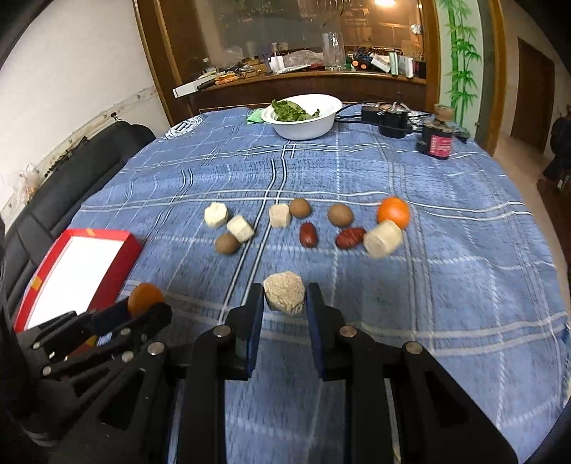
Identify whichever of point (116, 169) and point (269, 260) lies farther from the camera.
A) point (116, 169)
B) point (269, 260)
A) point (116, 169)
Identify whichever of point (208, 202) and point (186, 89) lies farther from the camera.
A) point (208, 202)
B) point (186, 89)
B) point (186, 89)
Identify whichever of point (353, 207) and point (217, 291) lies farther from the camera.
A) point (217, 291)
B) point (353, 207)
B) point (353, 207)
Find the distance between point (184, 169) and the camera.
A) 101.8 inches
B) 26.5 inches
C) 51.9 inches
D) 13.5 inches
D) 13.5 inches
